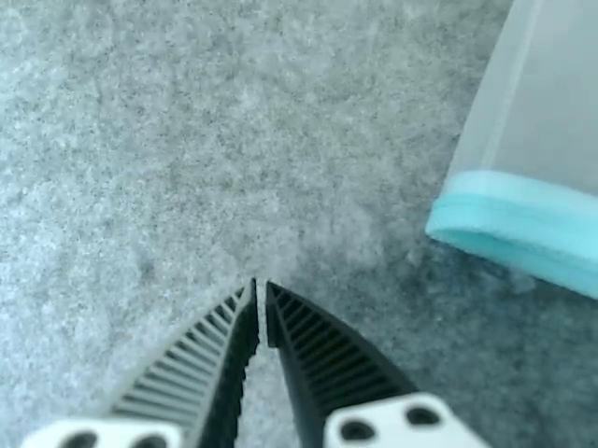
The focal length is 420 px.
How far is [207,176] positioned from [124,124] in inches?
1.90

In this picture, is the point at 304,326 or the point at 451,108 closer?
the point at 304,326

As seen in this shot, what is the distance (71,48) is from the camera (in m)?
0.202

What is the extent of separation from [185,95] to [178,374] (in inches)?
5.16

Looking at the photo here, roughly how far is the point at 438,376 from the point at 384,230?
54mm

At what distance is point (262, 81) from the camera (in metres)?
0.177

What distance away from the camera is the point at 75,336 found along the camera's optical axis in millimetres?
181

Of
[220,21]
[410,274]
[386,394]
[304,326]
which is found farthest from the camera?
[220,21]

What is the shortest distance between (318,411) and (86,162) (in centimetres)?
16.1

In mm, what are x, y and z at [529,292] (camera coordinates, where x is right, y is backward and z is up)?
(77, -142, -22)

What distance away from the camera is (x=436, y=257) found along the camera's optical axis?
0.151m

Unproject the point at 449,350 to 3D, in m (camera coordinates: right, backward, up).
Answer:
(0.052, -0.146, -0.043)

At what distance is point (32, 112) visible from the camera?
0.202m

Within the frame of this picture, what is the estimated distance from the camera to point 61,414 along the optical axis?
0.578 ft

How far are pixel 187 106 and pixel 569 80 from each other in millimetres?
145

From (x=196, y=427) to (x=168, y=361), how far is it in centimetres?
2.1

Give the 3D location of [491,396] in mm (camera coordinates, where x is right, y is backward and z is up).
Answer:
(65, -141, -56)

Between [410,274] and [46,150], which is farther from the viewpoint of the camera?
[46,150]

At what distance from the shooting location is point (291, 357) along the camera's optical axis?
0.099 metres

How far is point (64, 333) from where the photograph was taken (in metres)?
0.182

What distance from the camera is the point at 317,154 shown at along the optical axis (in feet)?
0.547

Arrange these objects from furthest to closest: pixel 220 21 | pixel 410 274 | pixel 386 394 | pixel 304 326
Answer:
pixel 220 21
pixel 410 274
pixel 304 326
pixel 386 394

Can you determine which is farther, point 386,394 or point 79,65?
point 79,65
